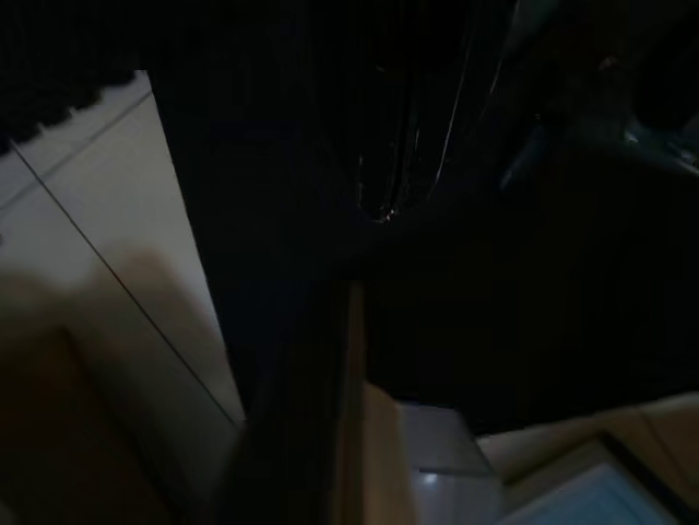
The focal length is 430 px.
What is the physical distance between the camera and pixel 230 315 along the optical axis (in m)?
0.682

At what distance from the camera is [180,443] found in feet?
2.464

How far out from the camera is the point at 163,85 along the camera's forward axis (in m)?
0.614

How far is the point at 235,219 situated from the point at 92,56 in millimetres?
276

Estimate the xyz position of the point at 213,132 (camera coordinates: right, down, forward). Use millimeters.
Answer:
(-196, -195, 627)

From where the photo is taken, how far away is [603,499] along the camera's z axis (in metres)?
0.597

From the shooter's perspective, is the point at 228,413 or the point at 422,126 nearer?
the point at 422,126

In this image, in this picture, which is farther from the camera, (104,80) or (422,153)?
(104,80)

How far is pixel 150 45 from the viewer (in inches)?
23.08

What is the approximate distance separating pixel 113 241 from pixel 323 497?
2.189 feet

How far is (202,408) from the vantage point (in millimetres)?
731

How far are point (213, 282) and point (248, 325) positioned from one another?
0.281ft

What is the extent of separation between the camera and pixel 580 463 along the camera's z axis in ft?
2.140

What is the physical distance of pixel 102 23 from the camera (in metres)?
0.541

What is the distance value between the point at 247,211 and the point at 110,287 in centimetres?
25.7

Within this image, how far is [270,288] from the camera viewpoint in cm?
66.7

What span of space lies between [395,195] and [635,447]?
31.98 inches

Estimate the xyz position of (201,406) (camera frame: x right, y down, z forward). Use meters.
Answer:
(-0.249, 0.233, 0.731)

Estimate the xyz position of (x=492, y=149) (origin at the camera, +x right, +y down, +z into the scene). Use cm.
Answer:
(20.3, -16.9, 61.6)

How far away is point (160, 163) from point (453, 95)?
0.652m

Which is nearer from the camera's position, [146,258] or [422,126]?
[422,126]
